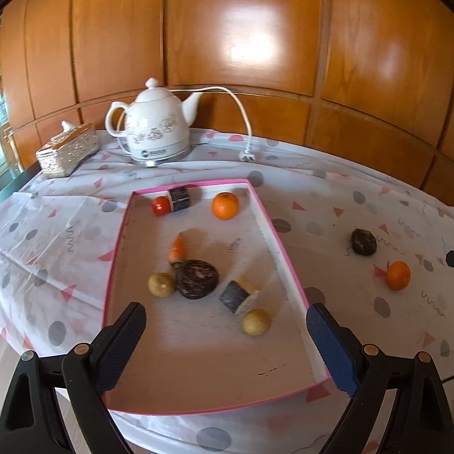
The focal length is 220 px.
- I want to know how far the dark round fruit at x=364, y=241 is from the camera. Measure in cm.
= 26.9
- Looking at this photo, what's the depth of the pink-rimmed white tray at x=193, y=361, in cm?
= 17.4
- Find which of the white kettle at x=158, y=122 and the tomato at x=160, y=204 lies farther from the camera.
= white kettle
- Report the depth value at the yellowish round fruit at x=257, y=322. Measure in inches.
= 7.1
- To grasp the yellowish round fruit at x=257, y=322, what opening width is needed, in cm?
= 2.6
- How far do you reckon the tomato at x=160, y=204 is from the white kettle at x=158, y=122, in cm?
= 21.5
